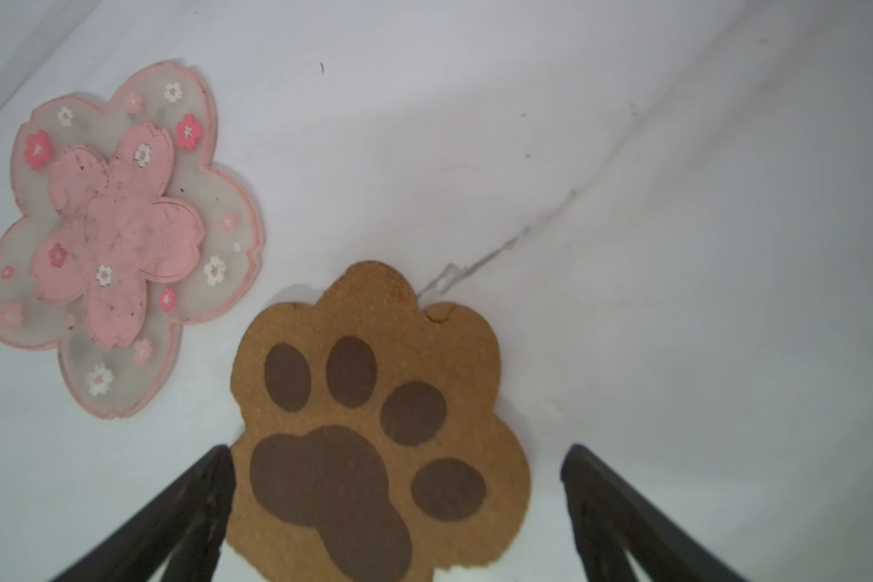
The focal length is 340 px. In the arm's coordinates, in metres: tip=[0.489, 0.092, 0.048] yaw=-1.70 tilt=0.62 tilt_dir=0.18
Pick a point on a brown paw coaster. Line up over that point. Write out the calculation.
Brown paw coaster: pixel (379, 405)
Spot straight below the gripper: (407, 431)
Gap right in the picture ~ -0.011 m
Gap up in the picture ~ 0.008 m
Picture right, in the arm's axes = (cos(yaw), sin(yaw)) = (cos(-1.70), sin(-1.70)) = (-0.129, -0.992)
Picture up, in the arm's axes = (-sin(yaw), cos(yaw)) = (0.992, -0.129)
Move = gap right * picture right + gap up * picture up = -0.011 * (-0.129, -0.992) + 0.008 * (0.992, -0.129) = (0.009, 0.010) m
Target = tip + move = (0.489, 0.092) + (0.009, 0.010) = (0.498, 0.102) m
Length of the move = sqrt(0.009**2 + 0.010**2) = 0.013 m
Already lined up (within 0.02 m)? 0.013 < 0.02, so yes
